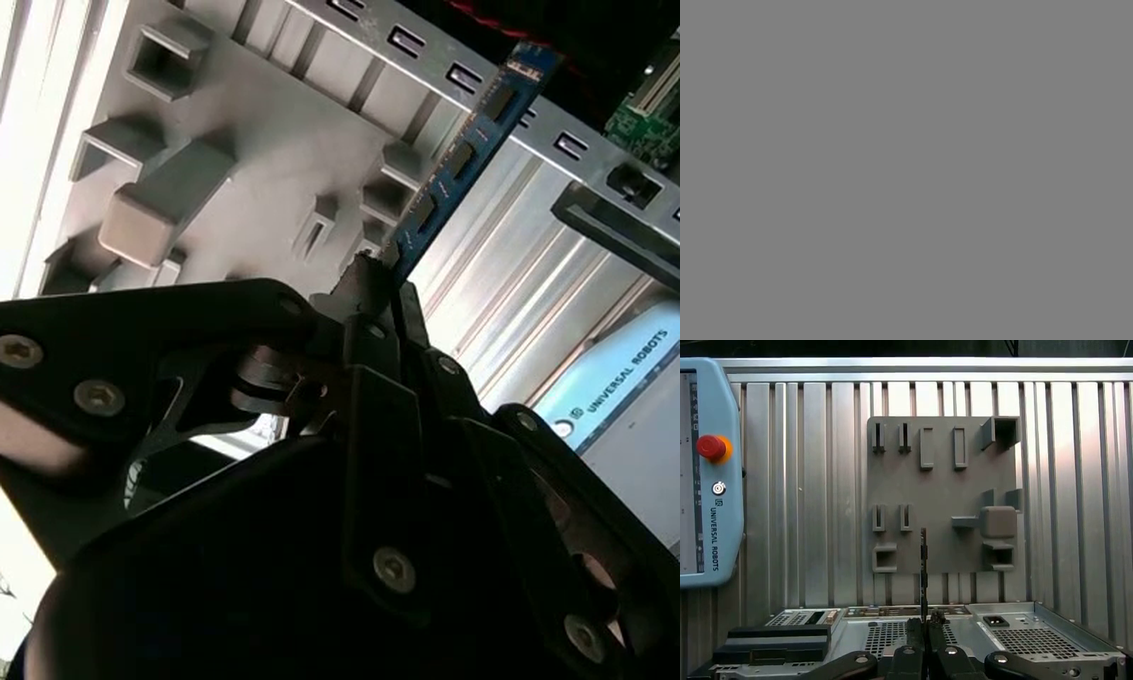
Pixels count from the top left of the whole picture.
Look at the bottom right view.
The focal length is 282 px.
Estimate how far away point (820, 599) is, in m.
0.382
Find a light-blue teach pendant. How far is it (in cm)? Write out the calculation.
Location: (709, 482)
Endpoints: (712, 360), (712, 585)
Size in pixels = 585 − 360 = 225 px
Real size ≈ 28.7 cm
Depth = focal length × real size / size in pixels = 282 × 28.7 / 225 = 36.0 cm
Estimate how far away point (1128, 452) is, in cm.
40.9
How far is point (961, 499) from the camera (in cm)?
38.8
